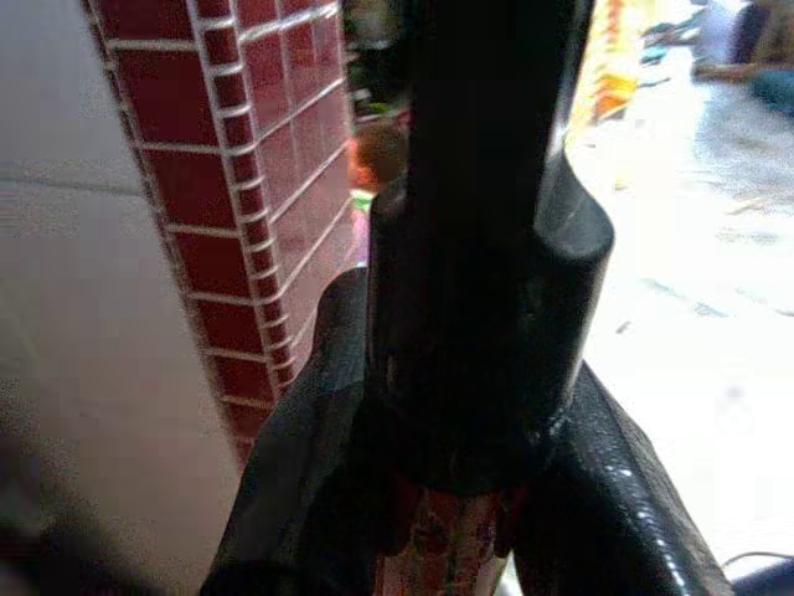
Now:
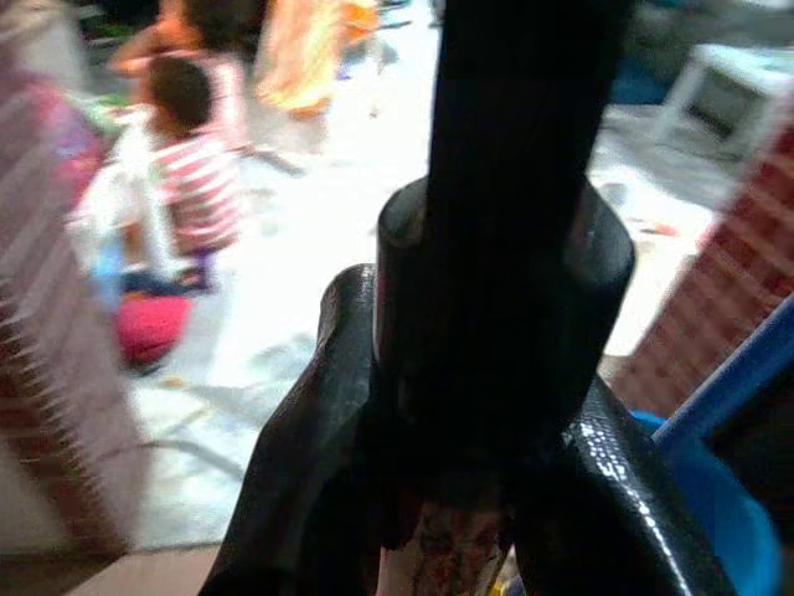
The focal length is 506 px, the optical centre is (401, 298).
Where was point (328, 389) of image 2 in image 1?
on the gripper
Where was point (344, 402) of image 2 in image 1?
on the gripper
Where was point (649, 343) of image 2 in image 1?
out of view
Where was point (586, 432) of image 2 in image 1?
on the gripper
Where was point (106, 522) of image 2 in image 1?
out of view
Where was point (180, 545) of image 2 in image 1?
out of view
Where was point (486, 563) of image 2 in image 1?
on the gripper
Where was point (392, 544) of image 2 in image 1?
on the gripper
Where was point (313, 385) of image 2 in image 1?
on the gripper
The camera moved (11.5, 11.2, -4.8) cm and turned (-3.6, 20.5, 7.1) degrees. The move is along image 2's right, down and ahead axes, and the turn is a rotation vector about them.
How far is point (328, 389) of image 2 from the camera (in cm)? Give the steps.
In image 1: it moves with the camera, so can't triangulate
Estimated depth: about 6.4 cm
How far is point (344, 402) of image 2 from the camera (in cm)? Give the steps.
In image 1: it moves with the camera, so can't triangulate
Estimated depth: about 6.2 cm
